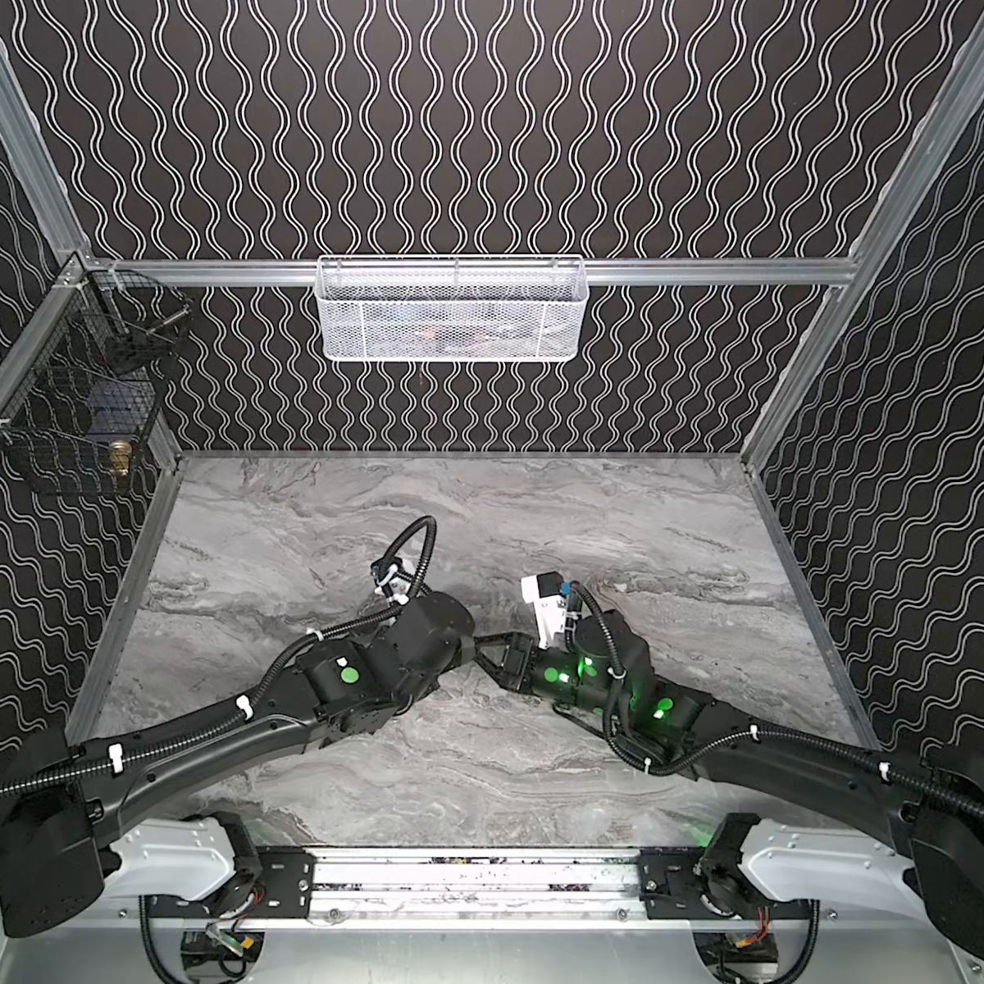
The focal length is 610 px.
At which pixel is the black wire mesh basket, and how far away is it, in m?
(79, 416), 0.948 m
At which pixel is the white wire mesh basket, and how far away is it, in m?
(503, 315), 0.962 m
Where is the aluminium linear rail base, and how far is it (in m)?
(397, 889), 0.770 m
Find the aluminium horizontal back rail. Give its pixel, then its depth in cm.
(97, 272), 92.7 cm
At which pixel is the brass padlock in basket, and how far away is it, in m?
(120, 450), 0.821 m
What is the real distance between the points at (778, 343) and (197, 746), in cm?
109.8
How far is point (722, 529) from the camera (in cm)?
112.5
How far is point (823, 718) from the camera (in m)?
0.89
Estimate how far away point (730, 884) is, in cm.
65.3
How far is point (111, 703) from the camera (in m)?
0.91
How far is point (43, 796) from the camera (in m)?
0.46
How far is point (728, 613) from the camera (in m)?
1.00
